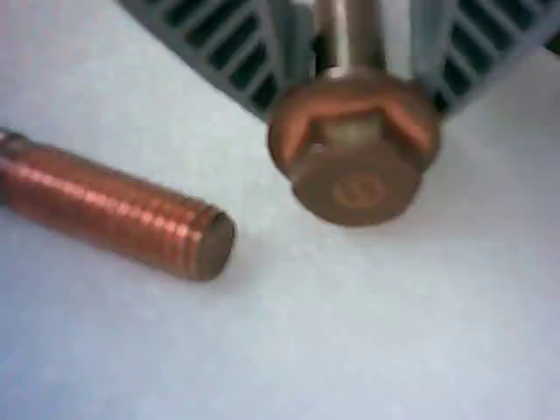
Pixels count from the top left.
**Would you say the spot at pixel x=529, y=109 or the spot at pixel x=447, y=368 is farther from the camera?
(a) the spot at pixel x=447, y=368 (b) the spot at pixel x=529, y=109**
a

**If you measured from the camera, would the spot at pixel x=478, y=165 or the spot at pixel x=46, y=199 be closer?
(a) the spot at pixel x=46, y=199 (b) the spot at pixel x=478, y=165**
a

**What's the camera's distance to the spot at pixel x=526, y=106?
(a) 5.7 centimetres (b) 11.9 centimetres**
b

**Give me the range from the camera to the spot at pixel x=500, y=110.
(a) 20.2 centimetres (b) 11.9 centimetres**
b

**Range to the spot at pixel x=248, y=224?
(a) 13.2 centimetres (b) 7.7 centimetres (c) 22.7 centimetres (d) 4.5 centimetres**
a

